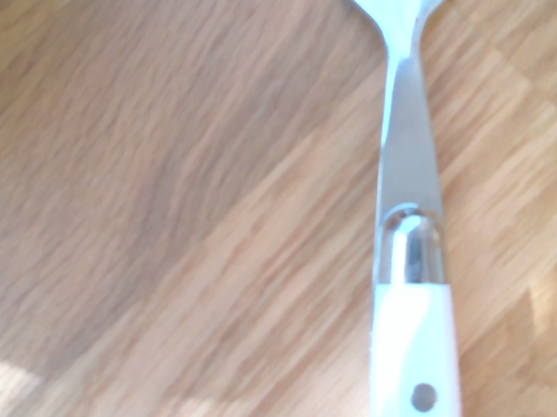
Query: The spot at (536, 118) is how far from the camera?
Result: 151 millimeters
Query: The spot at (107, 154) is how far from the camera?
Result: 146 millimeters
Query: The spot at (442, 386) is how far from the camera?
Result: 131 millimeters
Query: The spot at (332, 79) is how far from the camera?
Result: 149 millimeters
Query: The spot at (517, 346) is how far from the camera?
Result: 149 millimeters
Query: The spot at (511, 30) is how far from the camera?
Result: 151 millimeters
